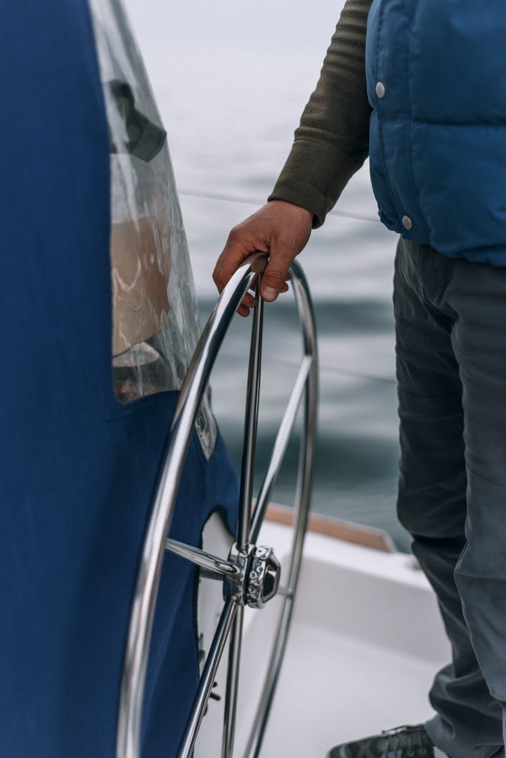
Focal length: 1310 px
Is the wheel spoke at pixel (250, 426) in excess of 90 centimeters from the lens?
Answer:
yes
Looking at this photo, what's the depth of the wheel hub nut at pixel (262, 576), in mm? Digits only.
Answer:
1757
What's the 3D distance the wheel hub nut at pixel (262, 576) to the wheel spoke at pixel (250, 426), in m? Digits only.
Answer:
0.205
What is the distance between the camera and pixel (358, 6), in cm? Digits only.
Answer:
190.3
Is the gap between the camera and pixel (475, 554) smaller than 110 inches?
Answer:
yes
